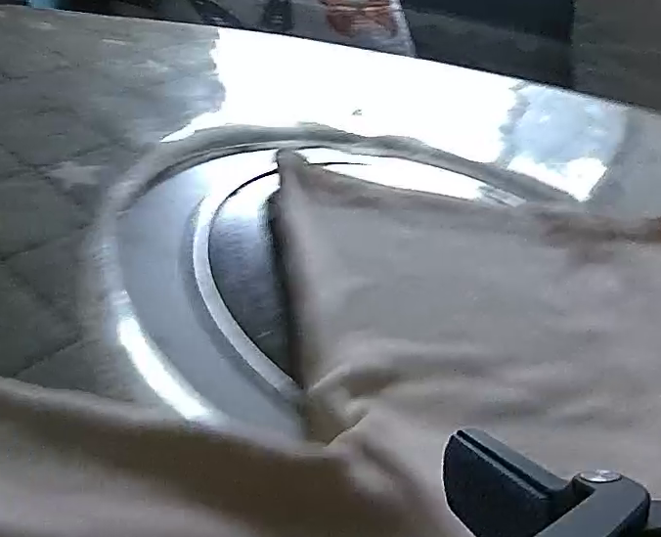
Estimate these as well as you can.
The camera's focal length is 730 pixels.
With the point at [249, 511] set to zero depth, the point at [504, 394] sits at 79 mm.
The depth of the point at [106, 421] is 206 mm.
From the lens, the point at [211, 16] is about 1405 mm away.
The image puts the point at [444, 40] at a depth of 1902 mm.
The point at [63, 512] has a depth from the camera of 177 mm.
